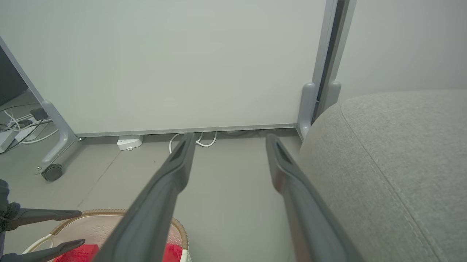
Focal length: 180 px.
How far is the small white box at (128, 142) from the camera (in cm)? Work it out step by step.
Actual size ≈ 10.0 cm
Opposite edges: (117, 143), (142, 142)
Apparent size = √((142 - 117)² + (143 - 142)²) = 25 px
Distance = focal length · actual size / apparent size = 180 · 10.0 / 25 = 72.0 cm
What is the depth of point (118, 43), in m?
0.512
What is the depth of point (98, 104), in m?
0.649
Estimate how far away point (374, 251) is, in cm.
15.5
